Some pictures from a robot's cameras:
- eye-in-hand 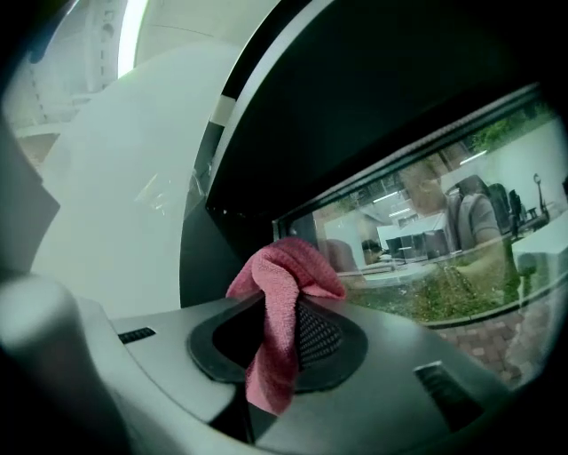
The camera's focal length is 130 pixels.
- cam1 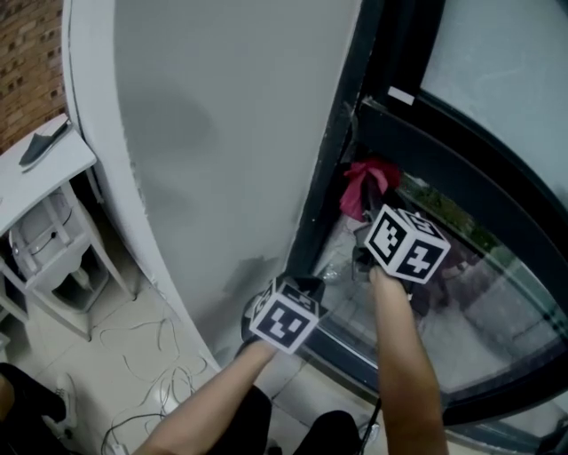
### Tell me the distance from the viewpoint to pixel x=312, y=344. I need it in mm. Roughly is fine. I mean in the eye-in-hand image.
70mm.

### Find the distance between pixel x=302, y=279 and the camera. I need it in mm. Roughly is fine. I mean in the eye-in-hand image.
97mm.

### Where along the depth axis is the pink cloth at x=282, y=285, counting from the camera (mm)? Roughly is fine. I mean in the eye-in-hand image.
93mm.

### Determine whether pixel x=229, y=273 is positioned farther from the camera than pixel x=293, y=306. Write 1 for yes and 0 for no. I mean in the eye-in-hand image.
1

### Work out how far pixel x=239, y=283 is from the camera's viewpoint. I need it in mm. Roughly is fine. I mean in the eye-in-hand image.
103mm.

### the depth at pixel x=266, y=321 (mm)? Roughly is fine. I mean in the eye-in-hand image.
88mm.

